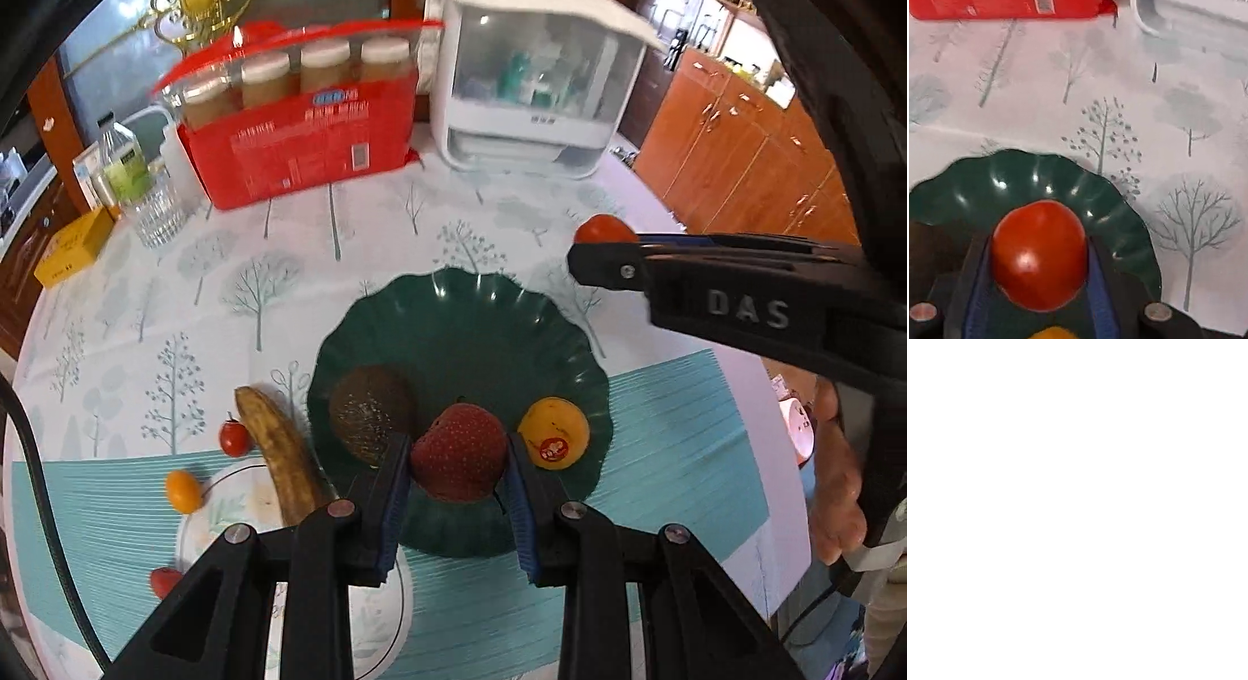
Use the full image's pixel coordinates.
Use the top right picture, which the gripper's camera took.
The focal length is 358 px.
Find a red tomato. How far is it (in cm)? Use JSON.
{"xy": [1038, 255], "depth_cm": 10.4}
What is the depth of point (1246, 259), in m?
0.266
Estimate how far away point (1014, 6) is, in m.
0.431
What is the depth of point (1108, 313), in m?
0.083
